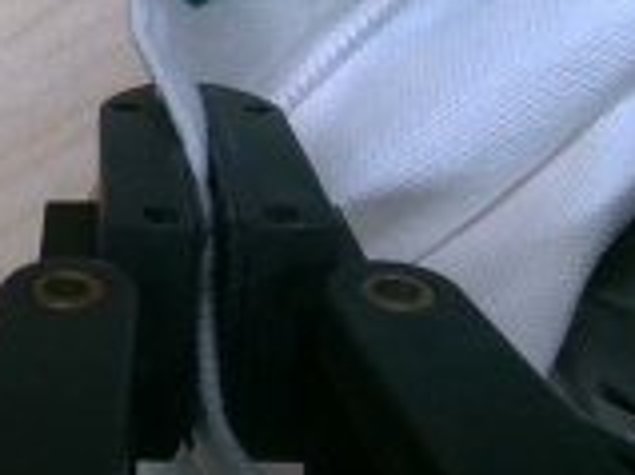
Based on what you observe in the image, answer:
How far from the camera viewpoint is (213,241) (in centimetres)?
9.1

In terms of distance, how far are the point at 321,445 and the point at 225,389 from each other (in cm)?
1.2

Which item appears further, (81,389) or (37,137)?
(37,137)

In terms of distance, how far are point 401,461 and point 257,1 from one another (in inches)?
3.03

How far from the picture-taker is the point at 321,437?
0.265 feet

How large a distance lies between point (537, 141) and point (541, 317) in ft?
0.067

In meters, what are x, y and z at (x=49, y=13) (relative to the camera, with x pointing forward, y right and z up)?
(0.136, -0.044, 0.037)

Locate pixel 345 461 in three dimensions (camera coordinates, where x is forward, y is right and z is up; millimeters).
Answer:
(75, 2, -18)

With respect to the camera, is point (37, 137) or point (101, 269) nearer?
point (101, 269)

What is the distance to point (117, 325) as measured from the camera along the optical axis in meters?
0.070

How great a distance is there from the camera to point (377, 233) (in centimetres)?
11.4

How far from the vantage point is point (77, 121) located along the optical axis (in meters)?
0.136

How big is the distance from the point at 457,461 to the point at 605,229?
56 mm

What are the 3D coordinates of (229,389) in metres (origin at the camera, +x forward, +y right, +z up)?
(0.087, -0.009, -0.015)

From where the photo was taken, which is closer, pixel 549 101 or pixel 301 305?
pixel 301 305

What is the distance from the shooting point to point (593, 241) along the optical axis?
10.9cm

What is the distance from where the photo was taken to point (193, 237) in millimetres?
84

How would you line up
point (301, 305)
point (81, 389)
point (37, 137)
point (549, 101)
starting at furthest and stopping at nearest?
point (37, 137), point (549, 101), point (301, 305), point (81, 389)

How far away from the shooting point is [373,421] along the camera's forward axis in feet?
0.227

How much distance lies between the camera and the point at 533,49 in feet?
0.352

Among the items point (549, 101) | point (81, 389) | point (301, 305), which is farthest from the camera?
point (549, 101)

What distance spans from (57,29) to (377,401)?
94mm

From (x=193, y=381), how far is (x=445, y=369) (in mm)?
28
